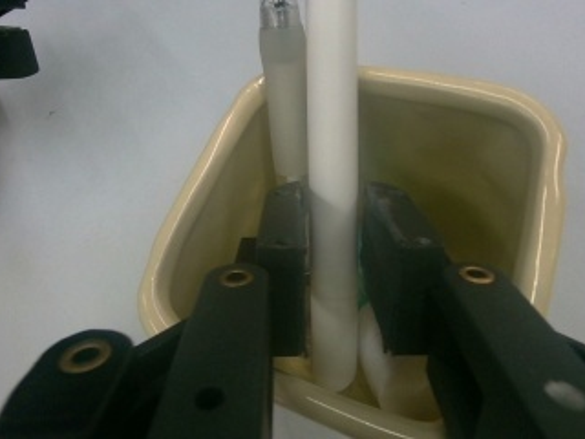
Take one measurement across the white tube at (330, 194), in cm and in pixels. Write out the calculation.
Physical size ~ 1.1 cm
Endpoints: (311, 194), (355, 194)
Apparent size = 355 - 311 = 44 px
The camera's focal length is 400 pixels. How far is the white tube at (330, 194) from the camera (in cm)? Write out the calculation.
Distance = focal length * physical size / apparent size = 400 * 1.1 / 44 = 10.0 cm
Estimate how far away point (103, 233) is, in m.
0.230
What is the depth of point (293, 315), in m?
0.080
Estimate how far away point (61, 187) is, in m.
0.250
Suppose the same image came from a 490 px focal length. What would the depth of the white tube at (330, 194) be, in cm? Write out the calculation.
Distance = focal length * physical size / apparent size = 490 * 1.1 / 44 = 12.2 cm
